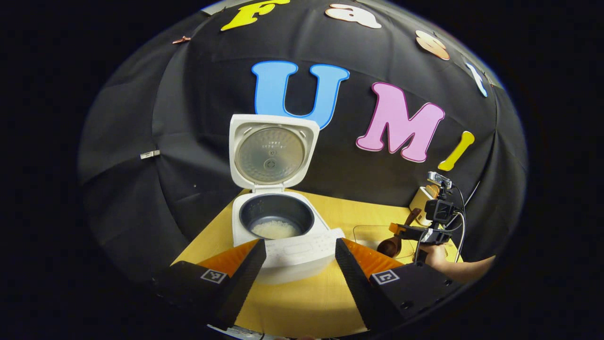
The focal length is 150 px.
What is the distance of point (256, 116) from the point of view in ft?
1.077

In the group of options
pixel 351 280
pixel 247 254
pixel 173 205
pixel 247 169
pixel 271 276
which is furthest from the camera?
pixel 173 205

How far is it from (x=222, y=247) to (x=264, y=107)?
55.5 centimetres

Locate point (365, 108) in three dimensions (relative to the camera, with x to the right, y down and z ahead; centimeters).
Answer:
(22.0, -26.6, 44.5)

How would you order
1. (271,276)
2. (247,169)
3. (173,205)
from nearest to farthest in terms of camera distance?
(271,276) < (247,169) < (173,205)

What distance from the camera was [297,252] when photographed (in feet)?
0.803

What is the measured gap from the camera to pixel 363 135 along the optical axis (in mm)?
509

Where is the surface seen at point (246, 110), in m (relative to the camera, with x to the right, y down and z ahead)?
(-0.210, -0.282, 0.495)

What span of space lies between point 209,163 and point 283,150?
46.0 centimetres

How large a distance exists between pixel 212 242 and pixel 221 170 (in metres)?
0.422

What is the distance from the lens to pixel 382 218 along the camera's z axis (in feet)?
2.085

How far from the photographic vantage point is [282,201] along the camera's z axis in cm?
48.2

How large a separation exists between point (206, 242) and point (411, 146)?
33.45 inches

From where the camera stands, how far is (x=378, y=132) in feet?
1.598

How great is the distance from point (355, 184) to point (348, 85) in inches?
18.71

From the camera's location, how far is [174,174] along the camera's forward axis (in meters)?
0.533

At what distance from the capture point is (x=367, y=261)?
0.092 m

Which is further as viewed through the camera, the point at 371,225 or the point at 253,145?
the point at 371,225

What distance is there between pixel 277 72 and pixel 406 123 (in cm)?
51.3

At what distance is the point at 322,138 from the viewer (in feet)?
1.772

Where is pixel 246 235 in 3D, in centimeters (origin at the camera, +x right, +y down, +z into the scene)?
(-12.4, 15.1, 29.9)

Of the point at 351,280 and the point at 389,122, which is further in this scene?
the point at 389,122
